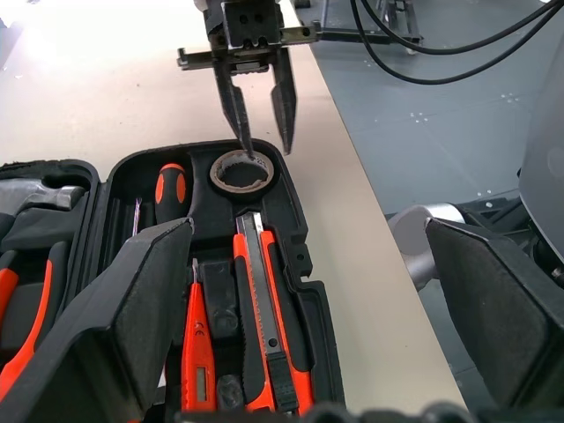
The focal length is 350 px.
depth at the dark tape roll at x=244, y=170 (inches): 11.3
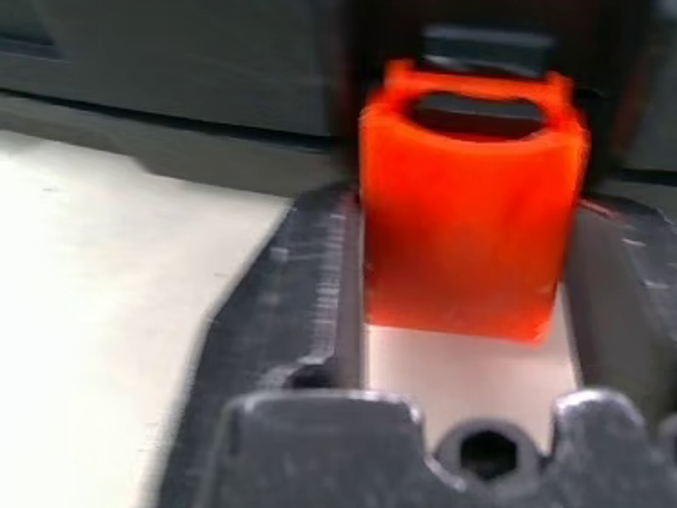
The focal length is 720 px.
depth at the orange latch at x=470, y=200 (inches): 3.5
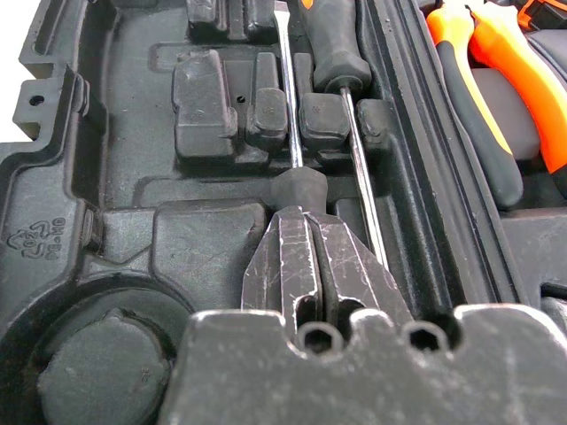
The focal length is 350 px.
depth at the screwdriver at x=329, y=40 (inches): 5.5
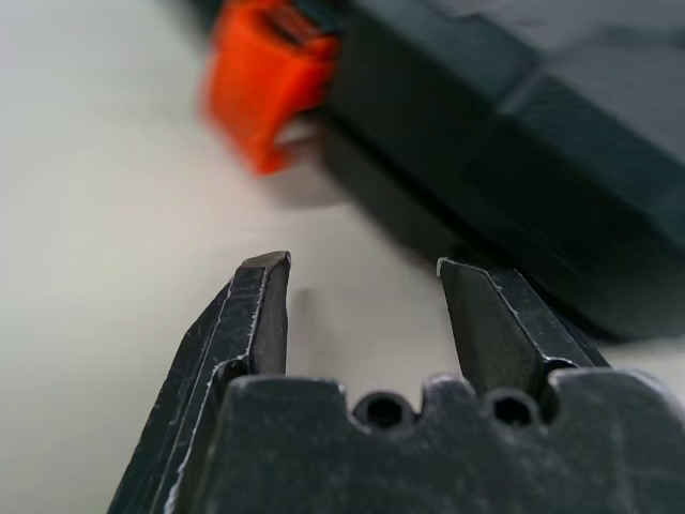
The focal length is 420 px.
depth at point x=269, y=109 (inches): 4.2
